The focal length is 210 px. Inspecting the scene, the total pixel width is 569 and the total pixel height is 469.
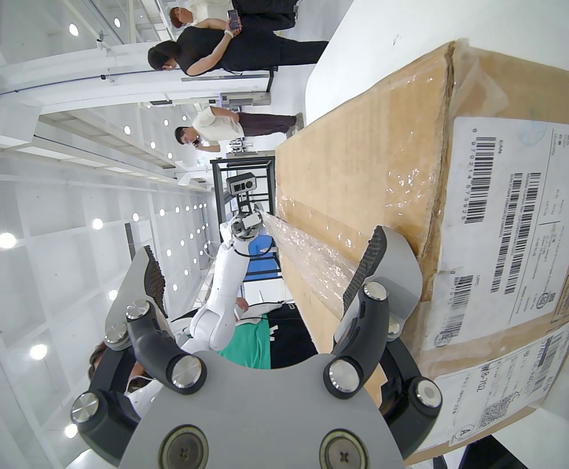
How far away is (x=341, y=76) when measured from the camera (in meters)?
0.428

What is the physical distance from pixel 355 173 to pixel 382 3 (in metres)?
0.344

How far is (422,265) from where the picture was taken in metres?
0.090

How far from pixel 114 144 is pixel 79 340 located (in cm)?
369.4

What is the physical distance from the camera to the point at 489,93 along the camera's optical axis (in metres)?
0.073

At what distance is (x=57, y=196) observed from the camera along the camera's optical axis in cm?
333.6

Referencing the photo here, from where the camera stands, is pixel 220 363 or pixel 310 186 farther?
pixel 310 186

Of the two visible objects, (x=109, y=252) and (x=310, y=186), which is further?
(x=109, y=252)

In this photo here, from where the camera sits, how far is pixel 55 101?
296.2cm

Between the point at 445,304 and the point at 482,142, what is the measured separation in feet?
0.230

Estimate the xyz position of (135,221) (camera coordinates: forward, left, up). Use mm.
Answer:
(4771, 3157, 133)

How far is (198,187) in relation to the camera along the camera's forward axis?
6359 mm

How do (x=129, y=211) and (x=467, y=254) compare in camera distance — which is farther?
(x=129, y=211)

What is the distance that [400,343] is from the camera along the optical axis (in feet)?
0.260

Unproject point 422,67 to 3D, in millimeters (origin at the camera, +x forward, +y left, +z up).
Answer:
(81, -61, 66)

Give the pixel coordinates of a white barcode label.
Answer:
[511, 178]

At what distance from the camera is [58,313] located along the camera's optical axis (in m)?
3.141

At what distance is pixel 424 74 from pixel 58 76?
4705 millimetres
